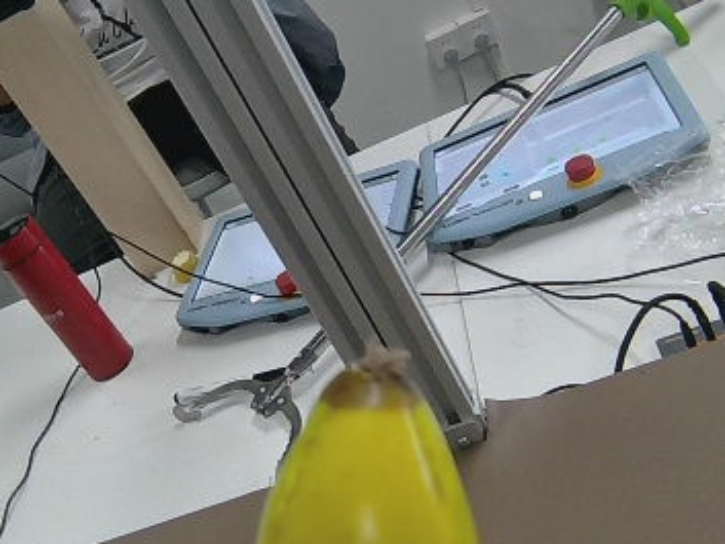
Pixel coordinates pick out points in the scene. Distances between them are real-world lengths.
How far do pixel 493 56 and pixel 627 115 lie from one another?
155.5 cm

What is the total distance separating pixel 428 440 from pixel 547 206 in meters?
0.867

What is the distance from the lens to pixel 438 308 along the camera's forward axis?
977mm

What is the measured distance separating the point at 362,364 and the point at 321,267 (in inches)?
16.51

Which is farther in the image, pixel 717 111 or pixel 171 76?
pixel 717 111

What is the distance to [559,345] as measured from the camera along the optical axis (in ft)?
2.829

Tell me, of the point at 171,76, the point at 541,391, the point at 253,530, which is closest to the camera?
the point at 171,76

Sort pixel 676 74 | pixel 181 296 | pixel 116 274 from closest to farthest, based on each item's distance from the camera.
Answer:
1. pixel 676 74
2. pixel 181 296
3. pixel 116 274

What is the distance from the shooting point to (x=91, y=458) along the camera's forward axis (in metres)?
1.043

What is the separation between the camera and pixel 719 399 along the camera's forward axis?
0.613 m

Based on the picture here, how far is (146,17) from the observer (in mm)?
484

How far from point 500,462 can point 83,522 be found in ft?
1.680

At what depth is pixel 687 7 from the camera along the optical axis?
1.260 m

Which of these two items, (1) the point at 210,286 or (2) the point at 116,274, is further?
(2) the point at 116,274

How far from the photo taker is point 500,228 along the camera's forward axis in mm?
1008

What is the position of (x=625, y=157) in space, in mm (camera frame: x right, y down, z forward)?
(265, -116, 994)

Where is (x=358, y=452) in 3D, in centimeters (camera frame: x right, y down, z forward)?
(-0.1, 2.6, 13.9)

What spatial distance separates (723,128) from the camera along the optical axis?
979mm

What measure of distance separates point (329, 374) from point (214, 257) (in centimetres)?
32.5

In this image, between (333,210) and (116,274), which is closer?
(333,210)

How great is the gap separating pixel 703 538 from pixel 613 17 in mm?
749

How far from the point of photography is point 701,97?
1068mm

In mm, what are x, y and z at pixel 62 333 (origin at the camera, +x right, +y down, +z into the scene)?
(-362, 74, 1120)
